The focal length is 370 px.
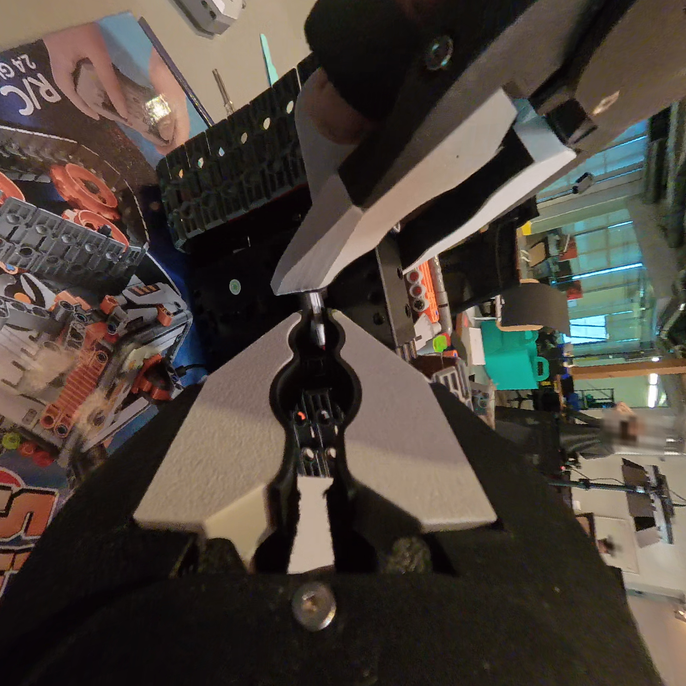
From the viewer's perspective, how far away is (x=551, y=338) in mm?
4792

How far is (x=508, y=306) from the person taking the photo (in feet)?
7.298

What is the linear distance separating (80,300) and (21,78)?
89 mm

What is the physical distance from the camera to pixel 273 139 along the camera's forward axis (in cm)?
14.0

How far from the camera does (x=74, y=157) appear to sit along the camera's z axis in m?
0.152

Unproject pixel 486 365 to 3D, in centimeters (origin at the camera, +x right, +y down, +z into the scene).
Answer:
(88.9, 14.8, 237.5)

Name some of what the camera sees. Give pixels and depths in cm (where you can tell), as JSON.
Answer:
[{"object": "thin silver pin", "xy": [315, 306]}, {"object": "teal container", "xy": [512, 356], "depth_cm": 225.8}, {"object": "dark track", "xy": [229, 174], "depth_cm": 15.1}]

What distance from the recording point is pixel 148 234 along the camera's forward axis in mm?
176

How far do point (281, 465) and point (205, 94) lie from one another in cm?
33.7

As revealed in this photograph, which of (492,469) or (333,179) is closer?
(492,469)

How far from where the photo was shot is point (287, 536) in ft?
0.803

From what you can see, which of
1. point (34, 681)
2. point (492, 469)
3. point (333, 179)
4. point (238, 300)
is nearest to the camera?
point (34, 681)

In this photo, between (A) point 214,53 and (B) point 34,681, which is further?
(A) point 214,53

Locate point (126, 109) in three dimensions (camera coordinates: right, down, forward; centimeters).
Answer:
(-10.6, -11.4, 17.7)

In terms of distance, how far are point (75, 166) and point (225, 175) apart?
0.215 feet

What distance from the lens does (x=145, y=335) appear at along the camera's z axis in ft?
0.547

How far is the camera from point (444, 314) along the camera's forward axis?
0.753ft

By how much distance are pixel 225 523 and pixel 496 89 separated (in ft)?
0.331
